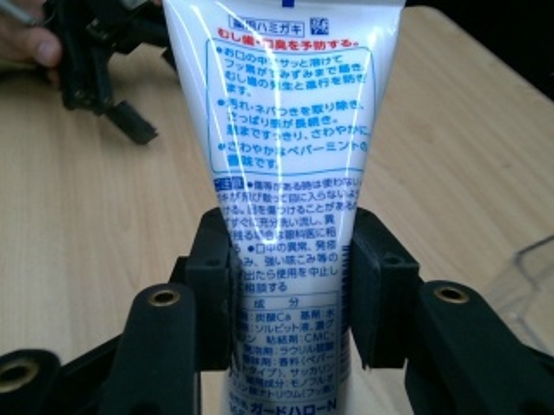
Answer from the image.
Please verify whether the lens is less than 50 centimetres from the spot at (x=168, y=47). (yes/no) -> Yes
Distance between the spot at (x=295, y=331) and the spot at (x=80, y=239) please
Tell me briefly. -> That's roughly 22.7 centimetres.
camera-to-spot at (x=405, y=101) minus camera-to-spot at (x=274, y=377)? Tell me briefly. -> By about 32.1 centimetres.
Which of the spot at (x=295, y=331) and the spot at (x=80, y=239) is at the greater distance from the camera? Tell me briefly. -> It would be the spot at (x=80, y=239).
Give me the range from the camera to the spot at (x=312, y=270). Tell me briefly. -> Maybe 8.5 centimetres.
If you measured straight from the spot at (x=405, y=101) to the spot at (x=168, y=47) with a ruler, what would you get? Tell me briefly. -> Just about 25.0 centimetres.
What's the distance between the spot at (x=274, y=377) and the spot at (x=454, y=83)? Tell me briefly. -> It's about 44.5 centimetres.
